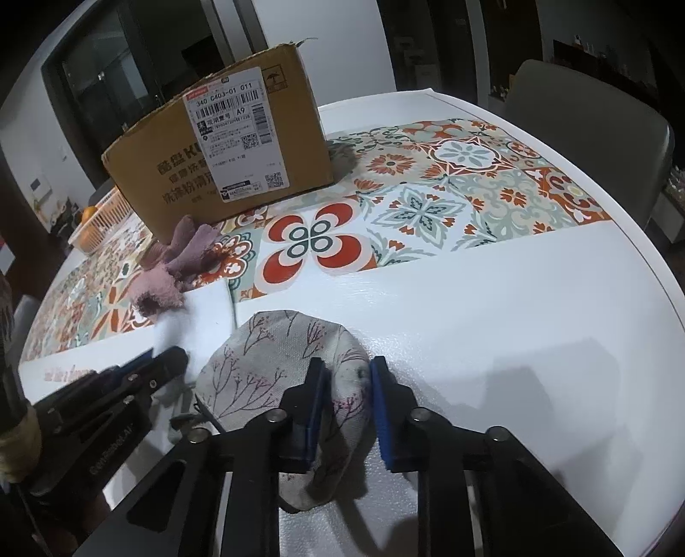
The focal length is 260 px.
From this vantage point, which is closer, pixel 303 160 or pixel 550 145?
pixel 303 160

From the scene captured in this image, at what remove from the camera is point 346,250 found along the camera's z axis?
0.189 metres

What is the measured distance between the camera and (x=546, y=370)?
106mm

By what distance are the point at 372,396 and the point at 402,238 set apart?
11.8cm

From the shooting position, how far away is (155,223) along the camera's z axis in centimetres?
24.2

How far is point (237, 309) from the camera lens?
0.179 metres

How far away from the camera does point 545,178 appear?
7.81 inches

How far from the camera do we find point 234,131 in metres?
0.187

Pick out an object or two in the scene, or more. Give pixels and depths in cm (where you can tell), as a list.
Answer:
- grey chair (587, 124)
- grey floral-print cloth (274, 355): 12.5 cm

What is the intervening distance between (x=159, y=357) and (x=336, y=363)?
0.114m

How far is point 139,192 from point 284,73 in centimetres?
19.6

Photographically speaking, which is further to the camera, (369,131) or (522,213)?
(369,131)

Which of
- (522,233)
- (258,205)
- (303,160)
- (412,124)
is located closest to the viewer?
(522,233)

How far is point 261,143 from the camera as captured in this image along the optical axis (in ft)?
0.664

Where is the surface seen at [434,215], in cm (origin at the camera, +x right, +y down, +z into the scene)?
(6.9, -6.3, 19.3)

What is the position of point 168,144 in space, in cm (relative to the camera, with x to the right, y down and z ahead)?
(-16.8, -14.3, 17.8)

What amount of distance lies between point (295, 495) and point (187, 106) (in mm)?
283

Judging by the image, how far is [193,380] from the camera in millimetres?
148
